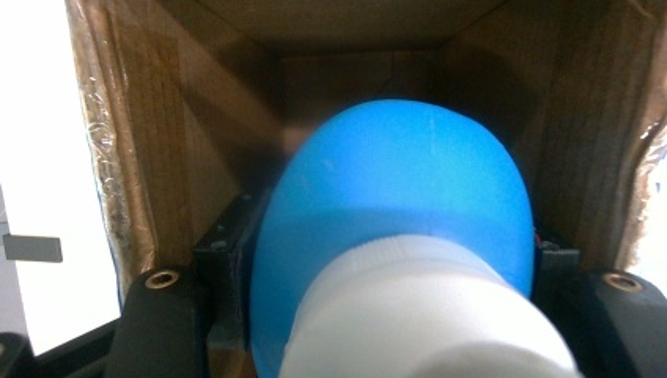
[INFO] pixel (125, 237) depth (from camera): 6.7 centimeters
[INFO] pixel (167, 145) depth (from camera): 7.8 centimeters
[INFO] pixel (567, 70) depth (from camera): 7.9 centimeters
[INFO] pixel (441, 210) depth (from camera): 6.3 centimeters
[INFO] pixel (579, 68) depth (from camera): 7.5 centimeters
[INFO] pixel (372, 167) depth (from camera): 6.4 centimeters
